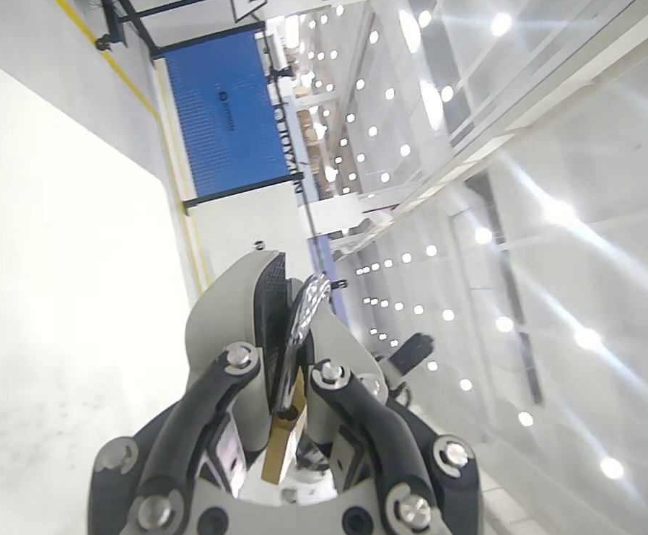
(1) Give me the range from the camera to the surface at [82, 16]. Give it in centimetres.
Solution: about 188.2 centimetres
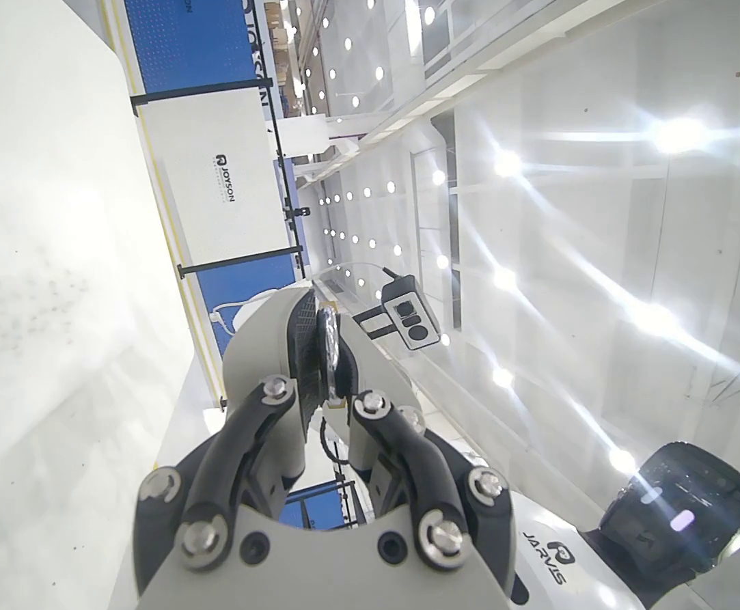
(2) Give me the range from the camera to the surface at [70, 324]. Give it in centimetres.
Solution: about 27.0 centimetres
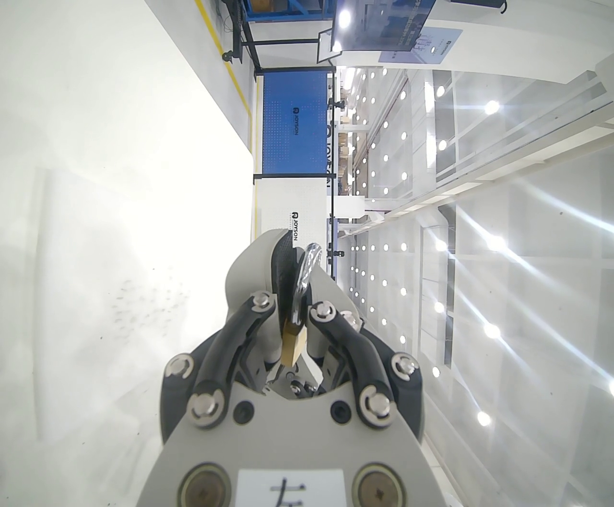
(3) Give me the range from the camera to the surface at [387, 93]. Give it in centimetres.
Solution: about 727.3 centimetres
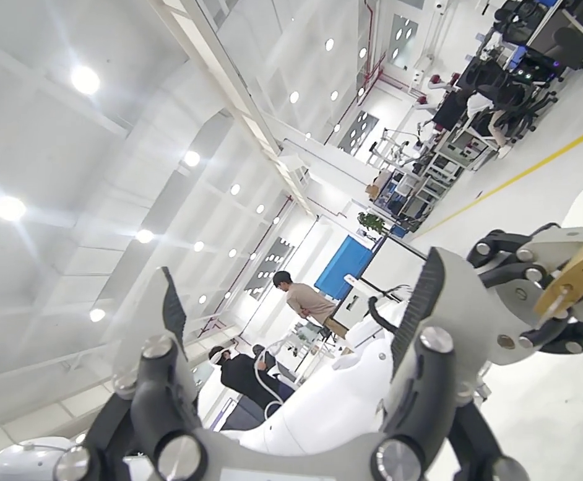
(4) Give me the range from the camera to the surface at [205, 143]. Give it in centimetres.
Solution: about 439.8 centimetres
